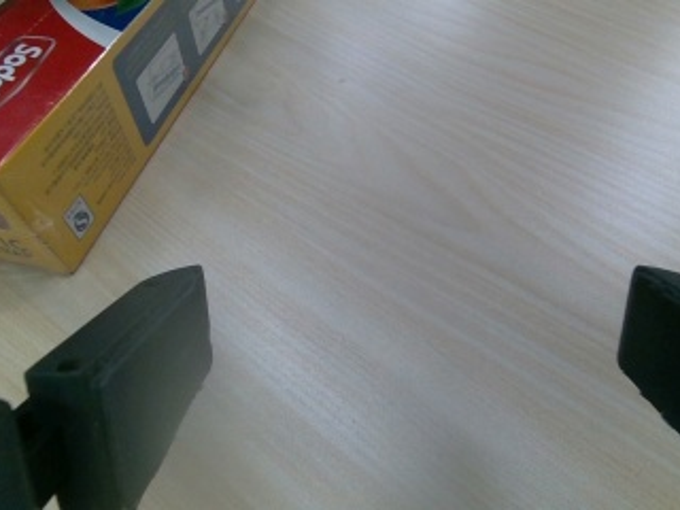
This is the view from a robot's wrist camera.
Tell me how far into the scene pixel (640, 205) sits, measured from the camera. Report lengths in centimeters. Tell me briefly.

Pixel (640, 205) has a depth from the camera of 20.4 cm.

Which is at a greater distance from the camera, pixel (593, 343) or pixel (298, 115)? Answer in a sentence.

Seen from the camera, of pixel (593, 343) and pixel (298, 115) the further one is pixel (298, 115).

Tell me: pixel (194, 447) or pixel (273, 107), which is nearer the camera? Answer in a sentence.

When pixel (194, 447) and pixel (273, 107) are compared by distance to the camera, the closer is pixel (194, 447).

Along the viewing direction, how far away is pixel (383, 338)? Report lengths in centimeters. Tell me briefly.

Measured from the camera, pixel (383, 338) is 16.6 cm away.

